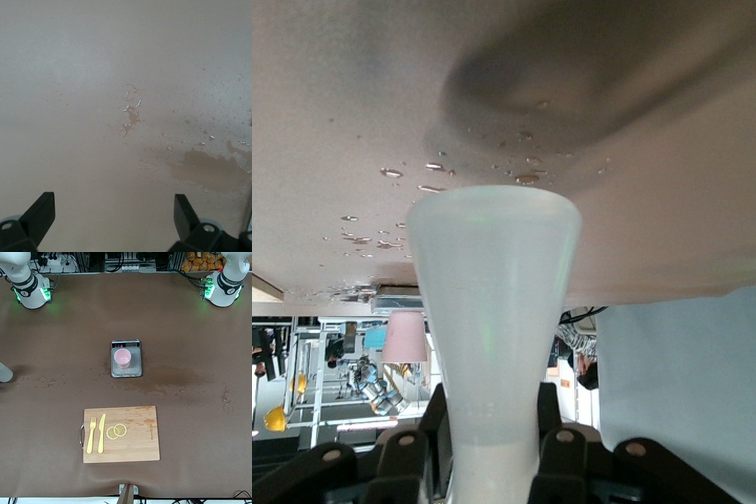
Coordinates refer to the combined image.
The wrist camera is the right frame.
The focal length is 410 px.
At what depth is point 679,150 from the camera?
0.18 metres

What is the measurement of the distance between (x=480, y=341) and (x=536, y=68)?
8.7 centimetres

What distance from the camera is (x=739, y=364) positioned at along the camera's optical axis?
55.43 inches

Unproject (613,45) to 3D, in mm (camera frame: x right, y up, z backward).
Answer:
(31, 59, -114)

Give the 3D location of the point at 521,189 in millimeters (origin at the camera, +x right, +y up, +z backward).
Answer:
(6, 20, -128)

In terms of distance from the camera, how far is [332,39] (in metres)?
0.11

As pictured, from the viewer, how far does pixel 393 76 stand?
0.13 metres

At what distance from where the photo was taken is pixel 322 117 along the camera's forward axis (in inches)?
6.10

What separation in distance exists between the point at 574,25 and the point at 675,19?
0.03m

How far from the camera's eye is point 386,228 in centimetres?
31.7

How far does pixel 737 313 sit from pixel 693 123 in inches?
59.57

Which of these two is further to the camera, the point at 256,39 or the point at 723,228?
the point at 723,228

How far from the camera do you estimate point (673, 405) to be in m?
1.69

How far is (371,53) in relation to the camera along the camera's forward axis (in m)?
0.12

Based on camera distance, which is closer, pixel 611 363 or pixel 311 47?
pixel 311 47

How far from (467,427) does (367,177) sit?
0.14 m

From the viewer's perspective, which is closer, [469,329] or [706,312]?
[469,329]

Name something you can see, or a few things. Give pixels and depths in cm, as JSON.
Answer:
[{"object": "bottle", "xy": [493, 305], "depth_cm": 12.9}]
